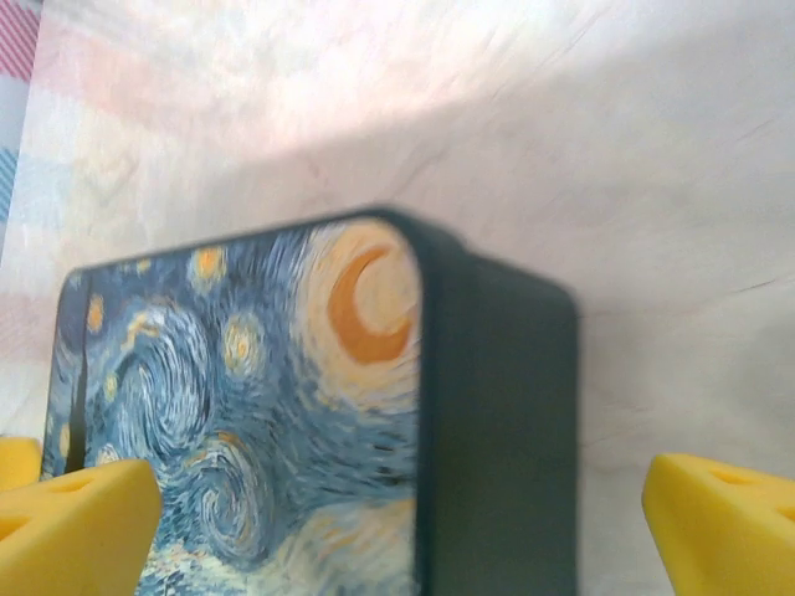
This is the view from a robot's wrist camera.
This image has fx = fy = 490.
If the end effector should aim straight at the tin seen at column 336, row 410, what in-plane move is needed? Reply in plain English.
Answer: Jog 1.1cm left and 1.7cm up.
